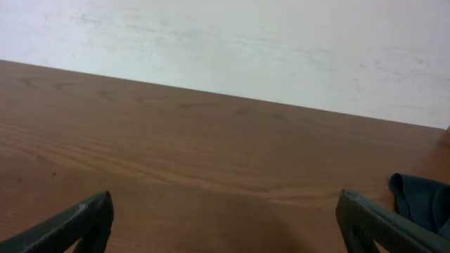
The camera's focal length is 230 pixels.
The horizontal offset in the image from the tool tip to the navy garment @ x=422, y=194 is 11.6 inches to the right.
Looking through the camera, the navy garment @ x=422, y=194 is about 13.2 inches away.
